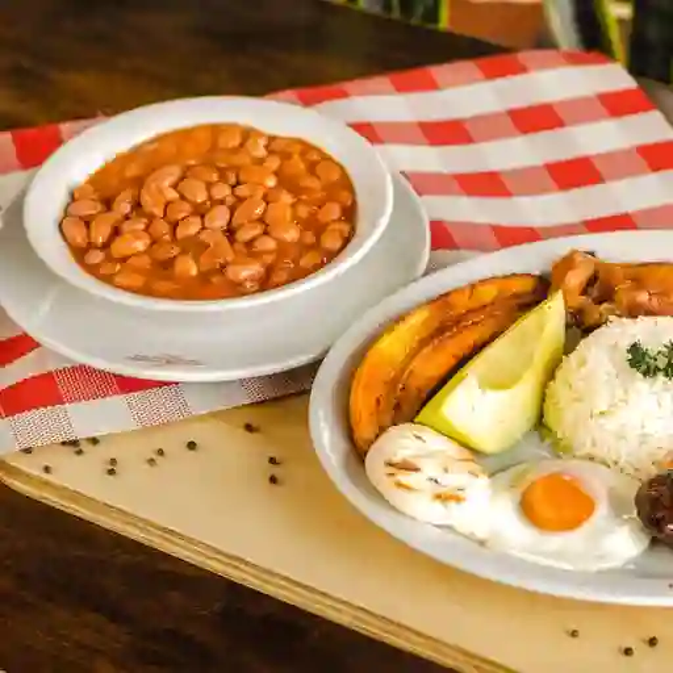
How much is the width of the egg yolk?
31mm
The egg yolk and the white bowl at (195, 115): which one is nearer to the camera?
the egg yolk
Distance, the bowl of beans at (208, 204) to the fried plantain slice at (414, 339)?
148mm
Does the bowl of beans at (208, 204) or the fried egg at (567, 515) sit farther from the camera?
the bowl of beans
